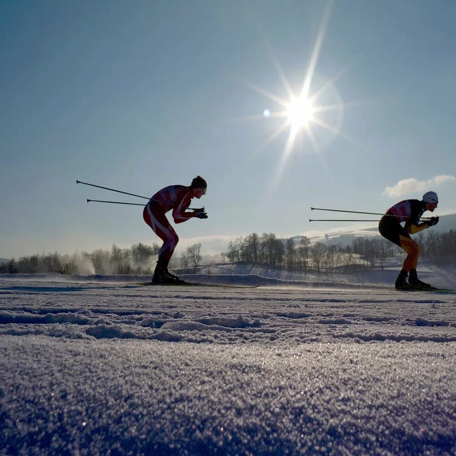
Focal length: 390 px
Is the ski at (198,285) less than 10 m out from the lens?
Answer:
yes
